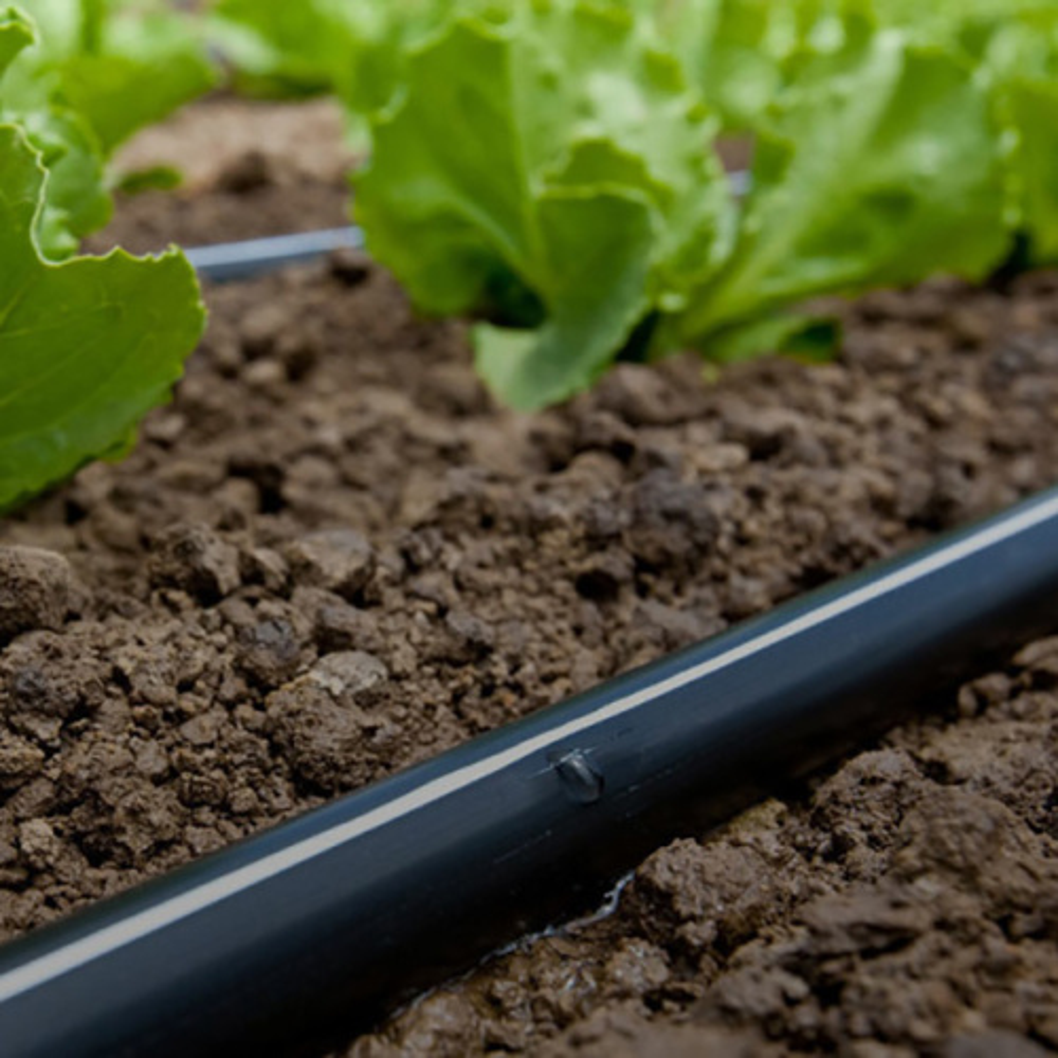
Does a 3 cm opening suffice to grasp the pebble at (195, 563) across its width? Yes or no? yes
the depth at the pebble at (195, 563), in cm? 35.6 cm
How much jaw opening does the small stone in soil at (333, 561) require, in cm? 1.0 cm
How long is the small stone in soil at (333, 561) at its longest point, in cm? 1.5 cm
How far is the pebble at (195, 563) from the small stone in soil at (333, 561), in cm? 2.3 cm
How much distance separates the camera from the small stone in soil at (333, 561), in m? 0.360 m
